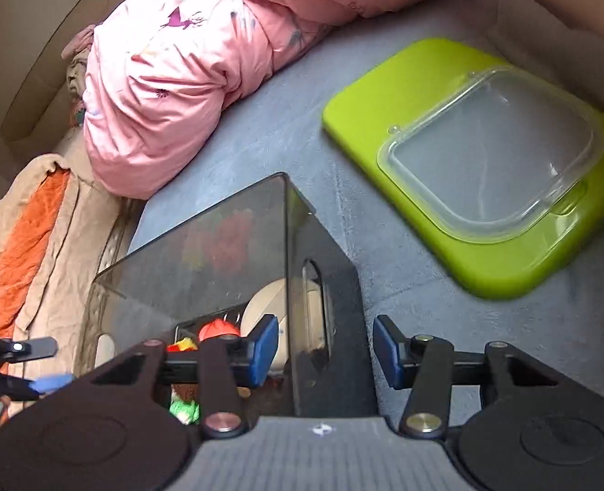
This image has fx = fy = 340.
What's the as-the-crow-flies distance from the blue blanket at (414,300) to the surface at (68,252) in millimeters? Roughly is fine. Just the number.
=> 898
Judging from the image, how far is the surface at (526,310) from the surface at (559,23) in millimeters? Roughly is fine. Just the number.
=> 314
How far into the scene is the blue blanket at (414,300), counting from the camera in millimeters? Roughly is fine. Just the number.
=> 272
The surface at (68,252) — depth in millimeters? Roughly is fine. Just the number.
=> 786
Check whether the surface at (200,259) lies at a greater depth than the surface at (552,375). Answer yes or no.
=> Yes
Which is further into the scene, the surface at (279,154) or the surface at (559,23)?
=> surface at (279,154)
So how far away from us is the surface at (394,36) in this picture in millimeters? Roughly is fine. Just the number.
=> 494
If I'm looking through this camera, how far away is the surface at (526,310) in millimeters? Roughly is fine. Just the number.
=> 213
